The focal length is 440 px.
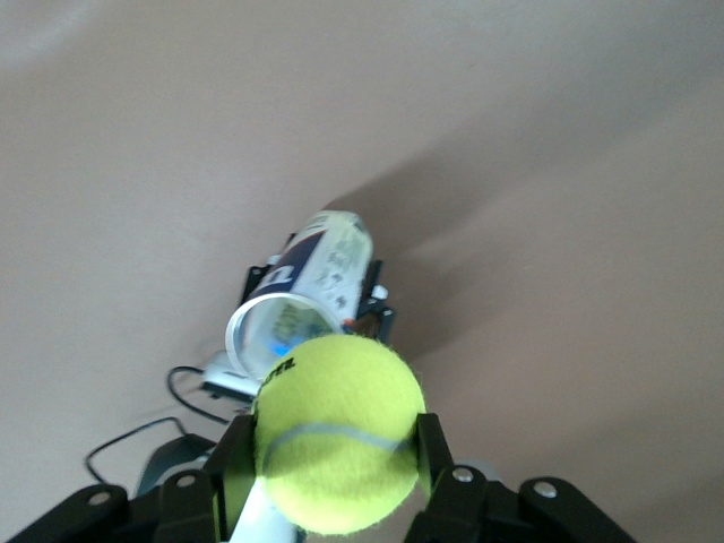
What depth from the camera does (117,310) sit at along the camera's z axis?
0.52 m

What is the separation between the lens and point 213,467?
12.1cm

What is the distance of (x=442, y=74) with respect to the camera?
0.39m

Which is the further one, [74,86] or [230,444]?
[74,86]

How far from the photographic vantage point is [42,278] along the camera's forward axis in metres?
0.51

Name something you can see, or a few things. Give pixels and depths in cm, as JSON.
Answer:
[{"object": "can", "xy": [322, 265], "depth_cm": 27.6}, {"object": "ball", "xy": [336, 430], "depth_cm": 13.7}]

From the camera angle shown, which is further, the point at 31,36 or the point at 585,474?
the point at 585,474

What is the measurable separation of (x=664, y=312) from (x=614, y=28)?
0.926ft

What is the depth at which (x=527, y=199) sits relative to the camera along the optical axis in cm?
42.3

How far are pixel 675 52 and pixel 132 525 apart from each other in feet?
1.55

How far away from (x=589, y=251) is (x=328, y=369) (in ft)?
1.23

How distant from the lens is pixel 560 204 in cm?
42.1

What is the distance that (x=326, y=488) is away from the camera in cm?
13.4

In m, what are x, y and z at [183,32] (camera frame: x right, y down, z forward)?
(-0.164, -0.219, 0.394)

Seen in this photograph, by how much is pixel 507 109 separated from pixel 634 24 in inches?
4.50

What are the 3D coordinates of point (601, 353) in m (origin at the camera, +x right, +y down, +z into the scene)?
(0.261, 0.089, 0.480)

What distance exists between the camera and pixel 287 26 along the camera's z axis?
385 mm

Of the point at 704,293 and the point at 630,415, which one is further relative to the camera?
the point at 630,415
